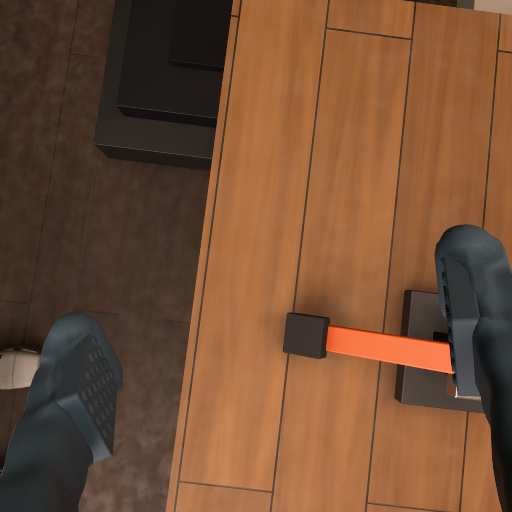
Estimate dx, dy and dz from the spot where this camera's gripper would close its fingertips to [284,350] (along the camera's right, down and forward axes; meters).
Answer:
(0.029, 0.089, 0.349)

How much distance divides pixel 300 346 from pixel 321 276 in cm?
9.4

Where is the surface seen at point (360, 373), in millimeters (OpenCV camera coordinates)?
(124, 140, 516)

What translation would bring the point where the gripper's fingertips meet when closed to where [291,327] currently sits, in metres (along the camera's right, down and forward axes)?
(0.036, 0.063, 0.348)

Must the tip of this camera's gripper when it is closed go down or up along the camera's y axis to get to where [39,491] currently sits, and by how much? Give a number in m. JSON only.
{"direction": "down", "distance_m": 0.028}

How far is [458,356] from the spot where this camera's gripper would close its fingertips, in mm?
58

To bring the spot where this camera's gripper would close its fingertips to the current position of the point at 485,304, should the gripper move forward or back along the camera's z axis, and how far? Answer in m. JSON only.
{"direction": "back", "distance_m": 0.042}

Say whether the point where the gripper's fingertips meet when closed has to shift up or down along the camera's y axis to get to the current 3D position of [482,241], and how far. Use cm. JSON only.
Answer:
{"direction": "up", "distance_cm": 2.0}

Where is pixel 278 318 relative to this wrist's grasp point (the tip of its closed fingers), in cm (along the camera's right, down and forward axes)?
(2.4, 5.8, 38.4)

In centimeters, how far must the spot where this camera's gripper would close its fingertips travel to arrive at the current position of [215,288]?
38.9

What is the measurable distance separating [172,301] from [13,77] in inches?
32.39

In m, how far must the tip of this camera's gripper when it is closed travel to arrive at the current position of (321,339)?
0.345

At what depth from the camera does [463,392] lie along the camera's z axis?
9.8cm

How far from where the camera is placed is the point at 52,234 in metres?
1.266

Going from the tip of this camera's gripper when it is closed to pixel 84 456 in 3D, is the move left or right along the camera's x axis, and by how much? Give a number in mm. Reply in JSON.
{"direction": "left", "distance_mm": 44}

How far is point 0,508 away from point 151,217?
123.6 centimetres

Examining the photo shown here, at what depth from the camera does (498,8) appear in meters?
0.937

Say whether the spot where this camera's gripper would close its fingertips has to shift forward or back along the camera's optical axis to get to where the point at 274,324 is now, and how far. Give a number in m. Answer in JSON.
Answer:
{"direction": "forward", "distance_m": 0.383}

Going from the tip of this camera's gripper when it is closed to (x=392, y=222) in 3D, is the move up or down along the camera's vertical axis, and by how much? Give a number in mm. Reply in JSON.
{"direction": "up", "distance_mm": 57}

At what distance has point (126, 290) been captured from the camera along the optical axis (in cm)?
125.9
